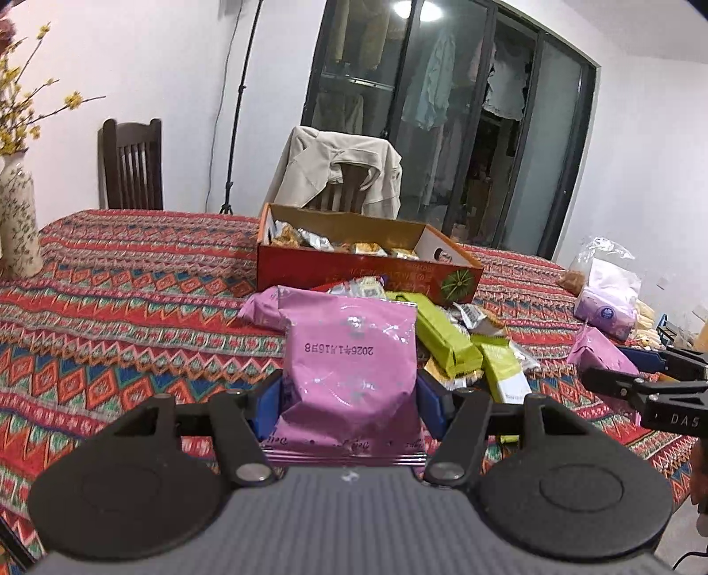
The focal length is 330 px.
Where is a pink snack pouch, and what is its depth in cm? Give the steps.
Location: (349, 358)
Opposite edges: (283, 375), (417, 369)
Size in pixels = √((417 − 283)² + (375 − 369)²) = 134 px
True size ≈ 5.6 cm
Depth = focal length × true size / size in pixels = 330 × 5.6 / 134 = 13.8 cm
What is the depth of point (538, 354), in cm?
39.6
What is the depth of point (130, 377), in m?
0.23
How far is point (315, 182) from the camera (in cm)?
126.9
